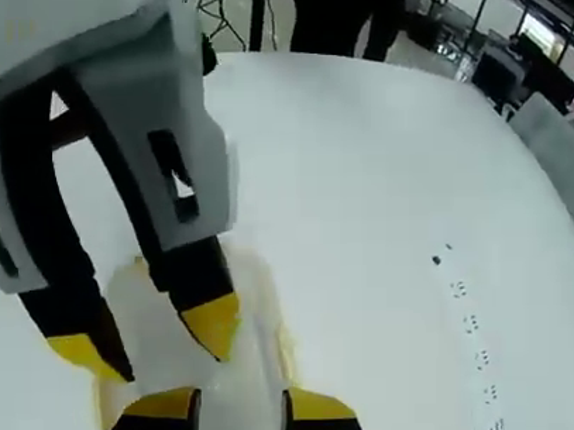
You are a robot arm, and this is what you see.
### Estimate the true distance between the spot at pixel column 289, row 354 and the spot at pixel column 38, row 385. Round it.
22 centimetres.

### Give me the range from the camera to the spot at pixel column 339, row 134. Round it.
41 centimetres.

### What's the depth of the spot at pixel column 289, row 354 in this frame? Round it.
22 centimetres.

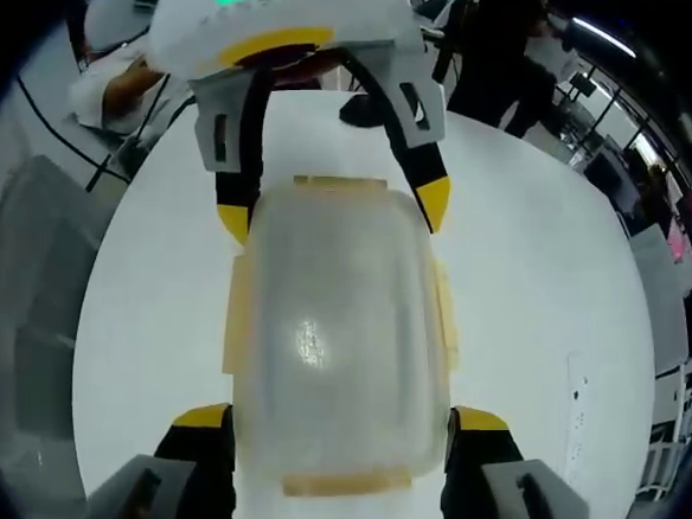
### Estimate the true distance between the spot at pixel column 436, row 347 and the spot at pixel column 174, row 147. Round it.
41 centimetres.

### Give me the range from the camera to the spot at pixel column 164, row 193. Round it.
24 centimetres.

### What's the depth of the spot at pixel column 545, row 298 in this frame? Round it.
23 centimetres.

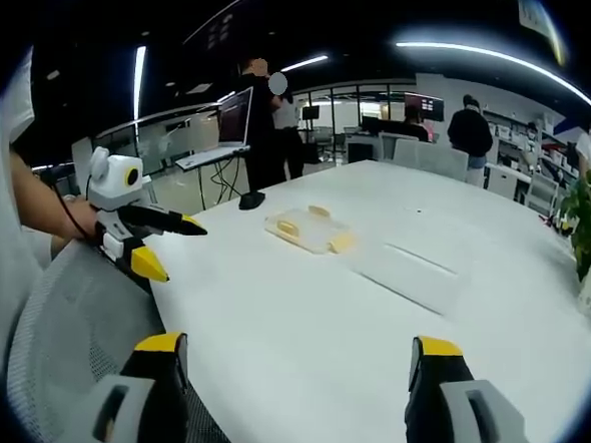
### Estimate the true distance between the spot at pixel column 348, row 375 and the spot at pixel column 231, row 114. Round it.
98 centimetres.

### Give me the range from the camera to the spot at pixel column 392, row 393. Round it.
13 centimetres.

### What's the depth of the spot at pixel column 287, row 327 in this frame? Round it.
23 centimetres.

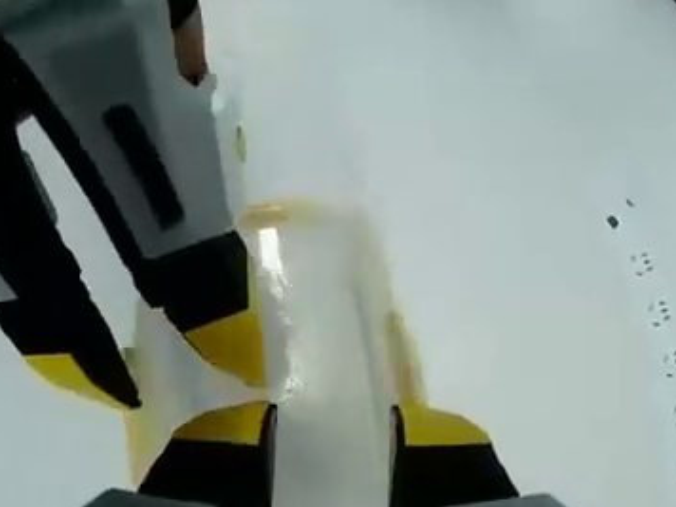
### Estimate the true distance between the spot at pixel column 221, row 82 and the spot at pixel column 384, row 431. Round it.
29 centimetres.

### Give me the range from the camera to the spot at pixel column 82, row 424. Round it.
20 centimetres.

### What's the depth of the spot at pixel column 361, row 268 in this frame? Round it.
24 centimetres.

